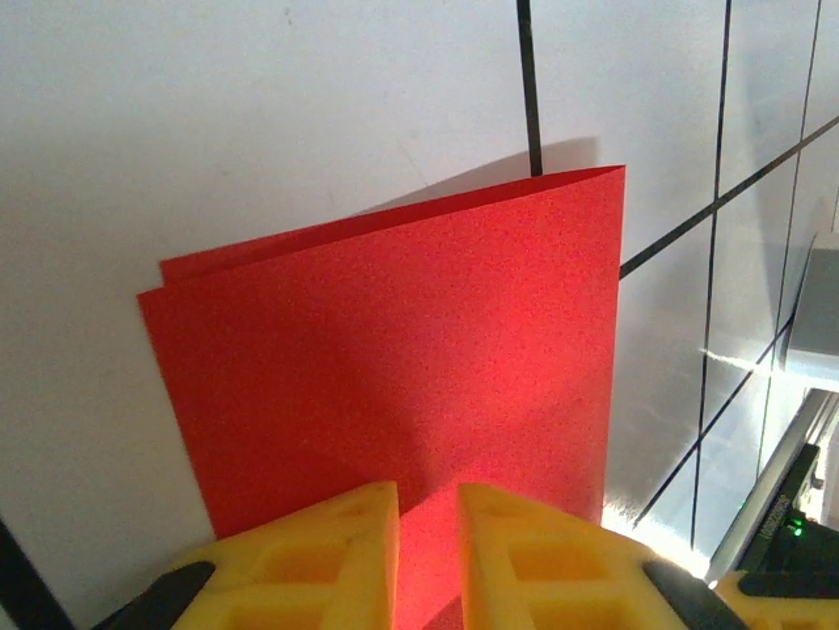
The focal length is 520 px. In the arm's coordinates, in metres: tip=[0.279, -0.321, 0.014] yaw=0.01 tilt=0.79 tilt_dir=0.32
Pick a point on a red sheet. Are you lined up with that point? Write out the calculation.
Red sheet: at (424, 347)
Going straight down, the gripper lands at: (414, 500)
Offset right in the picture: about 0.001 m
Offset up in the picture: about 0.030 m
Picture right, in the arm's axes = (cos(yaw), sin(yaw)) = (cos(0.01), sin(0.01)) = (1.000, 0.010)
Picture up, in the arm's axes = (-sin(yaw), cos(yaw)) = (-0.010, 1.000)
Move = offset right * picture right + offset up * picture up = 0.001 * (1.000, 0.010) + 0.030 * (-0.010, 1.000) = (0.001, 0.030) m
Goal = tip + move = (0.279, -0.321) + (0.001, 0.030) = (0.280, -0.291) m
Distance to move = sqrt(0.001^2 + 0.030^2) = 0.030 m
Lined up (within 0.02 m)? 0.030 >= 0.02, so no
